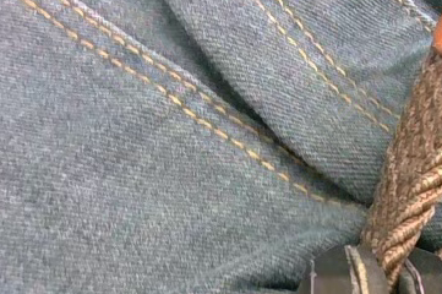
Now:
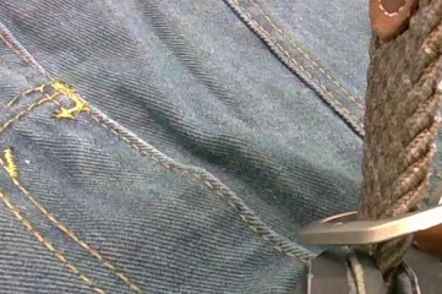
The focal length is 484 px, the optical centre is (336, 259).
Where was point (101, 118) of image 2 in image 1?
out of view
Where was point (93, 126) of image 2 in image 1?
out of view
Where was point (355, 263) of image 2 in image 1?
on the gripper
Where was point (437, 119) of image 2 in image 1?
moved
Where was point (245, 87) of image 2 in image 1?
out of view
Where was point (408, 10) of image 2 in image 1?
moved
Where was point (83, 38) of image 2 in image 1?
out of view
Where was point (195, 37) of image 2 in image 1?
out of view
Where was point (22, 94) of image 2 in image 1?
out of view
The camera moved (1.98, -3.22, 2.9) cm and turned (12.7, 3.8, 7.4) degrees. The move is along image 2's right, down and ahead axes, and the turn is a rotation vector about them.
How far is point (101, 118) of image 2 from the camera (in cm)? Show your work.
In image 1: out of view, so can't triangulate
Depth by eye ~ 13.6 cm
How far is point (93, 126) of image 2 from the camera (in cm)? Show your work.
In image 1: out of view, so can't triangulate
Depth by eye ~ 13.4 cm
